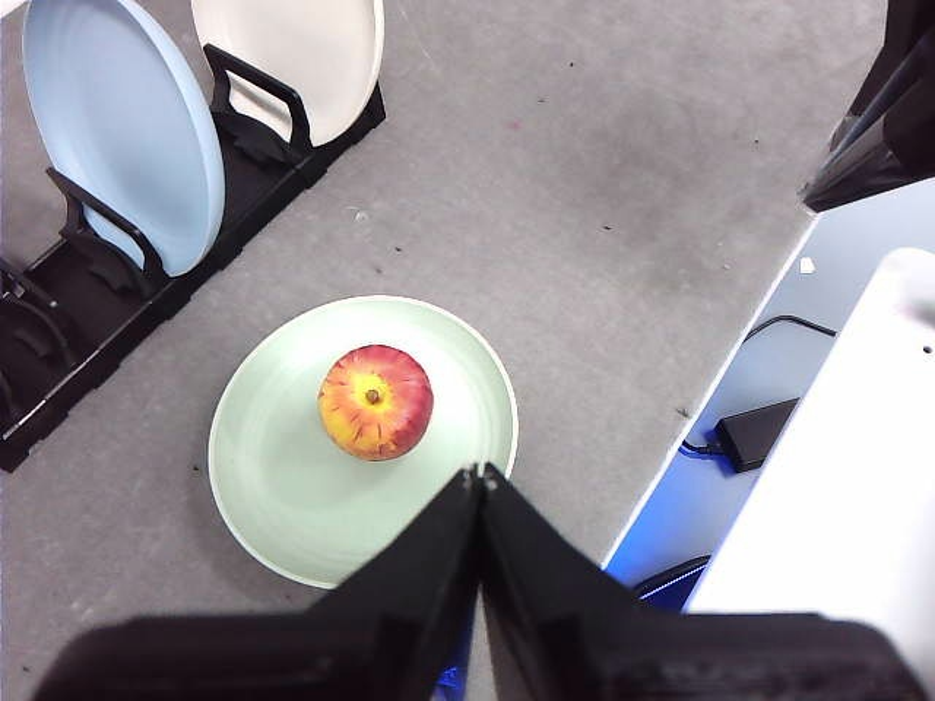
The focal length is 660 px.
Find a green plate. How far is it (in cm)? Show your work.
Position in the image: (284, 481)
Edges: (219, 513), (486, 341)
Span in the image = sqrt((486 - 219)^2 + (513 - 341)^2) = 318 px
Real span ≈ 20.2 cm
Distance from the camera = focal length * real span / span in the image = 660 * 20.2 / 318 = 41.9 cm
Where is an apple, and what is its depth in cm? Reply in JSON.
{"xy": [376, 400], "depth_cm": 39.7}
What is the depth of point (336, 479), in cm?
44.3
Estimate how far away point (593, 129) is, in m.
0.58
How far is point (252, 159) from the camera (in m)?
0.56
